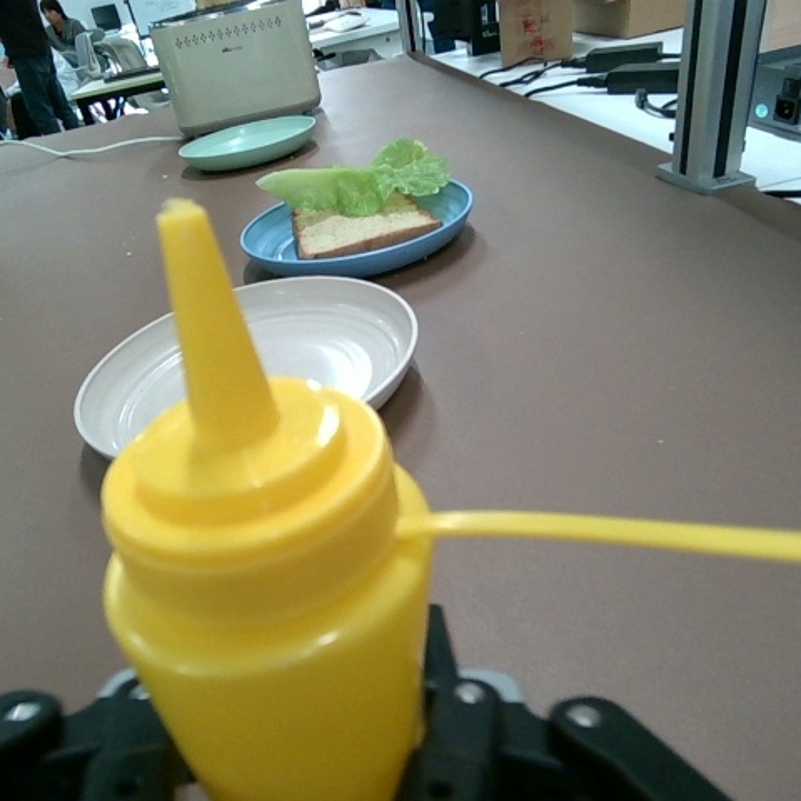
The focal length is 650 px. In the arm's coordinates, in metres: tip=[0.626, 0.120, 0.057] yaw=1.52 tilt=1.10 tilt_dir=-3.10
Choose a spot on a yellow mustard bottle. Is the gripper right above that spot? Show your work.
Yellow mustard bottle: pixel (267, 593)
Spot straight below the gripper: (370, 758)
Offset right in the image ≈ 0.013 m (measured in the arm's xy plane; from this camera angle, the point appears left of the landing spot)
Offset up in the image ≈ -0.050 m (measured in the arm's xy plane; from this camera angle, the point appears above the landing spot)
Image right, in the arm's axes = (cos(yaw), sin(yaw)) = (cos(1.52), sin(1.52)) = (0.051, 0.999)
Image up, in the arm's axes = (-sin(yaw), cos(yaw)) = (-0.999, 0.051)
Move = offset right × image right + offset up × image up = 0.013 × (0.051, 0.999) + (-0.050) × (-0.999, 0.051) = (0.051, 0.010) m
New position = tip + move = (0.626, 0.120) + (0.051, 0.010) = (0.677, 0.130) m
Length of the move = √(0.051² + 0.010²) = 0.052 m
Lined up (within 0.02 m)? 0.052 ≥ 0.02, so no
